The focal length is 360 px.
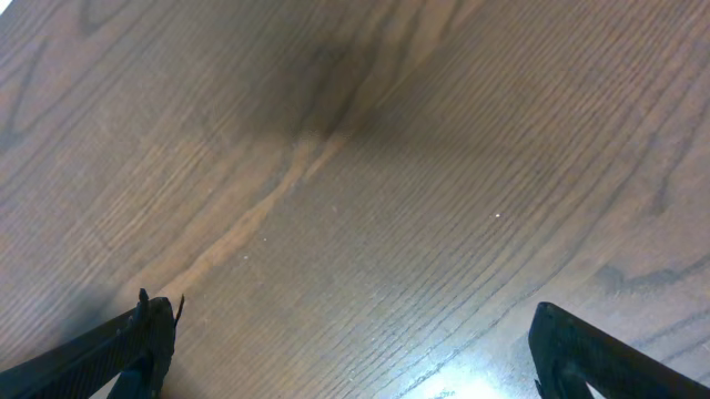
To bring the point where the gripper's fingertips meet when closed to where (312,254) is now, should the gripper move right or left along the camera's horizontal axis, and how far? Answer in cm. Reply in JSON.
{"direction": "left", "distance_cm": 3.0}

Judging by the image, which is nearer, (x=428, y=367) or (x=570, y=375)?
(x=570, y=375)

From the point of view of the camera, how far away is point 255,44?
0.294 m

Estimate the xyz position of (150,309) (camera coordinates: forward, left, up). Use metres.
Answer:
(0.085, 0.048, -0.027)

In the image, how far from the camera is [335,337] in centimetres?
26.3

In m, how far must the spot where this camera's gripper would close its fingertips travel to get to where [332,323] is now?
0.180

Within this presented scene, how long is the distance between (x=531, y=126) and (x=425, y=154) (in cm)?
7.3

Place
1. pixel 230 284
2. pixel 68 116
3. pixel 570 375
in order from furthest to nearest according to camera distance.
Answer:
pixel 68 116
pixel 230 284
pixel 570 375

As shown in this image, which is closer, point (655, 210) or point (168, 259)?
point (655, 210)

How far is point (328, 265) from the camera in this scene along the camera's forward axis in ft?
0.878

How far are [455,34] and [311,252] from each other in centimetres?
19.1

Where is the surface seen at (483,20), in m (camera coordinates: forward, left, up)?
(0.254, -0.093, 0.126)

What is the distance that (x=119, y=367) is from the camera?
2.92 inches

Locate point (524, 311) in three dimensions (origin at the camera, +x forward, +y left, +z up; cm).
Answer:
(23.6, -11.4, -7.5)

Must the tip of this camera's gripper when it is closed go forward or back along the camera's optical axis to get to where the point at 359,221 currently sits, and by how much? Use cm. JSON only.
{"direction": "forward", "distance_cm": 17.0}

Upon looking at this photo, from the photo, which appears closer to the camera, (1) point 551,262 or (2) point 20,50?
(1) point 551,262

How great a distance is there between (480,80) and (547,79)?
0.141ft

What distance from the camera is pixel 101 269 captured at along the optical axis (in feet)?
1.027

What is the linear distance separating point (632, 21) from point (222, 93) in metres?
0.299

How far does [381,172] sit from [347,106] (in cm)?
5.7

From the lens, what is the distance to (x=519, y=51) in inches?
9.74

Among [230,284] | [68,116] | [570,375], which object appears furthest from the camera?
[68,116]

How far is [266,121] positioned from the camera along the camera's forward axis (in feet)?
0.941

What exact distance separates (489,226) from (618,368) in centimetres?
18.5

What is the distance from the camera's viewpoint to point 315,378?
10.42 inches

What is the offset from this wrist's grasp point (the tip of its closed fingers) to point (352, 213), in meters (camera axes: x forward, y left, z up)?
(0.172, -0.001, 0.023)

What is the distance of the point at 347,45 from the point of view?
0.906 feet
